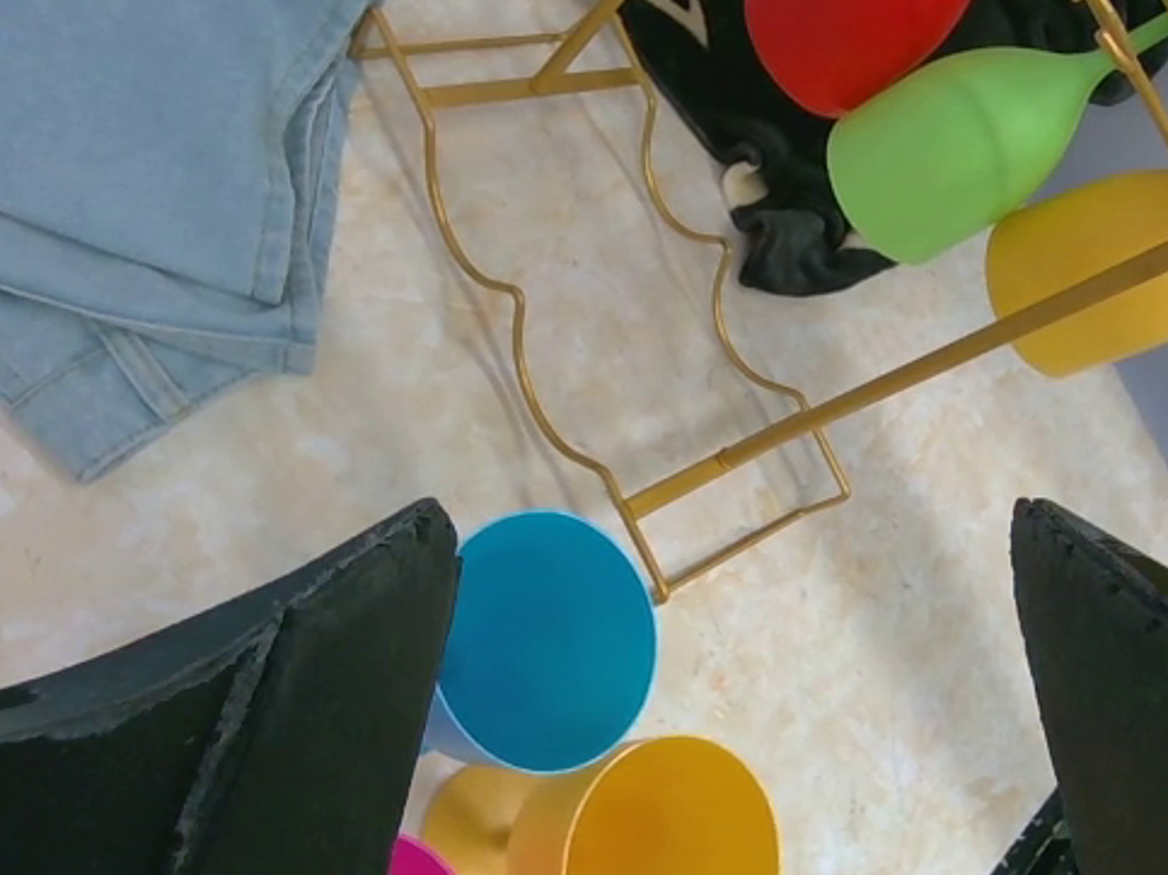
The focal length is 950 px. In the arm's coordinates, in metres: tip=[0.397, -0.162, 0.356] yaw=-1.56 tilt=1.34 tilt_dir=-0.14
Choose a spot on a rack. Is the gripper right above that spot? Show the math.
Rack: at (1033, 317)
Going straight down, the gripper lands at: (346, 720)
Offset right in the picture ≈ 0.190 m
Offset up in the picture ≈ 0.138 m
Picture right, in the arm's axes = (cos(yaw), sin(yaw)) = (cos(-1.56), sin(-1.56)) = (0.011, -1.000)
Picture up, in the arm's axes = (-sin(yaw), cos(yaw)) = (1.000, 0.011)
Move = offset right × picture right + offset up × picture up = 0.190 × (0.011, -1.000) + 0.138 × (1.000, 0.011) = (0.140, -0.188) m
New position = tip + move = (0.397, -0.162) + (0.140, -0.188) = (0.537, -0.350) m
Length of the move = √(0.140² + (-0.188)²) = 0.234 m
Lined up (within 0.02 m)? 0.234 ≥ 0.02, so no
